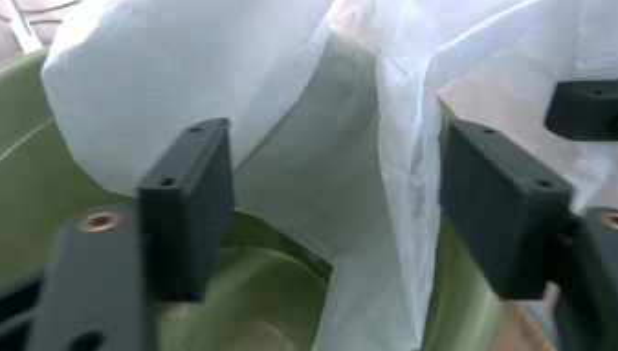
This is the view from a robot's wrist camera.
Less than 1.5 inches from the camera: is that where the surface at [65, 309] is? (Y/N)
N.
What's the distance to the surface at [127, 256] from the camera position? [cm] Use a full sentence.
From the viewpoint of this photo, the surface at [127, 256] is 6.8 centimeters away.
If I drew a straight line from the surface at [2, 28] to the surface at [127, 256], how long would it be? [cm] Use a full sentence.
A straight line from the surface at [2, 28] to the surface at [127, 256] would be 211.3 centimeters long.
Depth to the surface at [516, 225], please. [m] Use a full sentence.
The estimated depth of the surface at [516, 225] from the camera is 0.071 meters.
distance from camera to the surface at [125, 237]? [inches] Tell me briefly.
The surface at [125, 237] is at a depth of 2.8 inches.
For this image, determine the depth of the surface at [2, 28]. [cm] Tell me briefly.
The surface at [2, 28] is at a depth of 165.1 centimeters.
